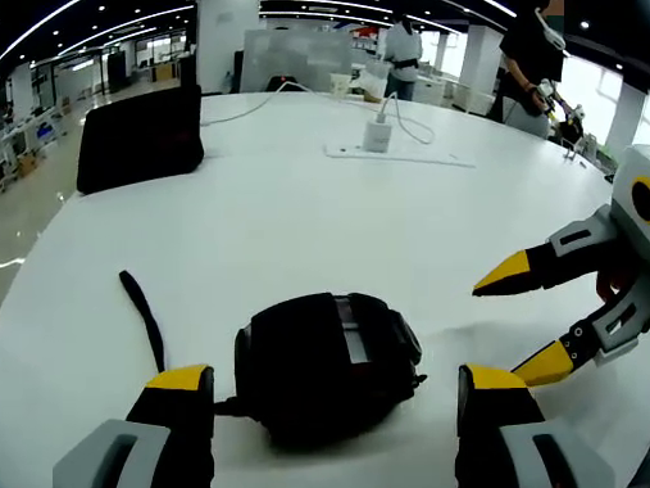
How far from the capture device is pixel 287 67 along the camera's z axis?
36.56 inches

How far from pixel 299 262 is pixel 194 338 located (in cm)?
11.5

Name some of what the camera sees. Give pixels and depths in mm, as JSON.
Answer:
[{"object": "case", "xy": [325, 361], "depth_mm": 91}]

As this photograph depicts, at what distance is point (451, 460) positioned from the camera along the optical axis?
119 millimetres

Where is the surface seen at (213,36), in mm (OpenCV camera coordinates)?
(-2147, -3800, 3621)

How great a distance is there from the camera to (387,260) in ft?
0.849

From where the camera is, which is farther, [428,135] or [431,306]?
[428,135]

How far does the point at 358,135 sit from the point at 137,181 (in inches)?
17.05

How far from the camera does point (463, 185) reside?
0.411m

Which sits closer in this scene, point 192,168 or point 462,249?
point 462,249

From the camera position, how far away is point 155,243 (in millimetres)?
252

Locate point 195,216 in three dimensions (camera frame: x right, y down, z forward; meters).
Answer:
(-0.151, -0.032, 0.290)

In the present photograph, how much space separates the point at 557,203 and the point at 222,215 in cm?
64.2

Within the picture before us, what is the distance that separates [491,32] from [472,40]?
1.757 feet

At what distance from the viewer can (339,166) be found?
0.411 metres

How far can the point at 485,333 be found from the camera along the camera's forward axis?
19.6 cm

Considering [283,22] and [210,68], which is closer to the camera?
[210,68]

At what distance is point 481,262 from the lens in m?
0.264
